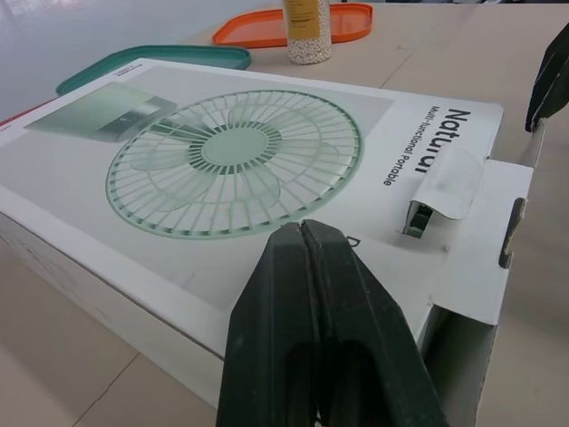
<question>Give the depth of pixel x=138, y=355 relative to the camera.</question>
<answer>7.2 inches.</answer>
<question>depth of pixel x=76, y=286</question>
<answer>6.2 inches.</answer>
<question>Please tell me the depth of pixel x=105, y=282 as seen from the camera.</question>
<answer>4.3 inches.</answer>
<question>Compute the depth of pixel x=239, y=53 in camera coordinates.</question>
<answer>18.6 inches.</answer>
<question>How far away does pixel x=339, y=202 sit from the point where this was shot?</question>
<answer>4.9 inches.</answer>
